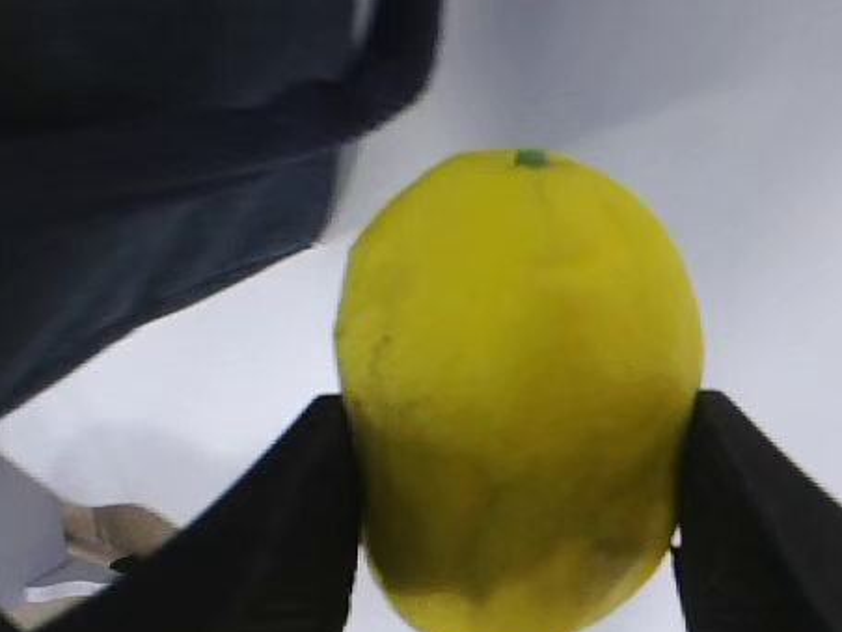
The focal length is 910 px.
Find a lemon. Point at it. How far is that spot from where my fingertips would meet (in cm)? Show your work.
Where the fingertips would meet: at (515, 456), depth ≈ 12.1 cm
Lemon: at (522, 327), depth ≈ 10.3 cm
Forward = object depth − fingertip depth = 10.3 − 12.1 = -1.8 cm
Right of the fingertips ≈ 0.1 cm
Down from the fingertips ≈ -1.8 cm
Straight-line distance = √(forward² + right² + down²) = √((-1.8)² + 0.1² + (-1.8)²) = 2.5 cm
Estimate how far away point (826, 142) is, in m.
0.204
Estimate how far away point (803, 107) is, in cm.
20.5
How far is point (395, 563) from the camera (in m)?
0.113
